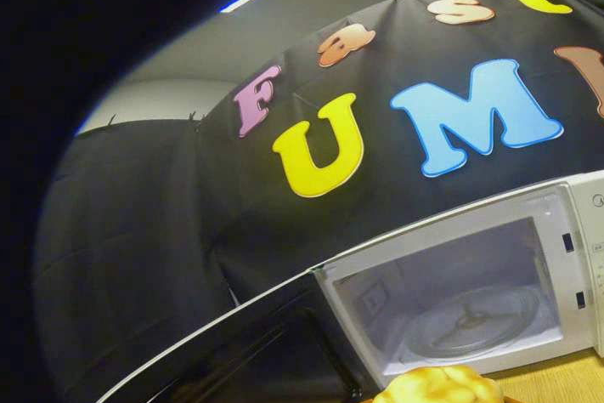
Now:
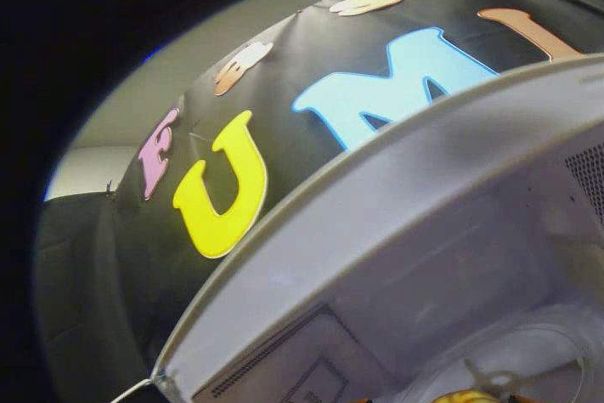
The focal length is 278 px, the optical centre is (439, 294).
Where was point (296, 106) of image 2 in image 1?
[392, 103]
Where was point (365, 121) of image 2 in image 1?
[443, 132]
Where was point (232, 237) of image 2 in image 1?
[326, 186]
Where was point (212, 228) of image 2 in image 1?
[309, 175]
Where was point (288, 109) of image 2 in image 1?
[386, 102]
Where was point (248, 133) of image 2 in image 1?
[351, 113]
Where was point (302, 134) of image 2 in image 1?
[394, 125]
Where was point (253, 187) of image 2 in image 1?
[351, 156]
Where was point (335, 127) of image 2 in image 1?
[420, 130]
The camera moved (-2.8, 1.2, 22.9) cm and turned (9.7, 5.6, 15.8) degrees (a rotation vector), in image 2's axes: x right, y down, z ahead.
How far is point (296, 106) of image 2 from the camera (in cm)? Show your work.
Match in image 1: (392, 103)
Lens distortion: too large to triangulate
Estimated depth ≈ 34.1 cm
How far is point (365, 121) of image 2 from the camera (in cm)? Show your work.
Match in image 1: (443, 132)
Lens distortion: too large to triangulate
Estimated depth ≈ 35.0 cm
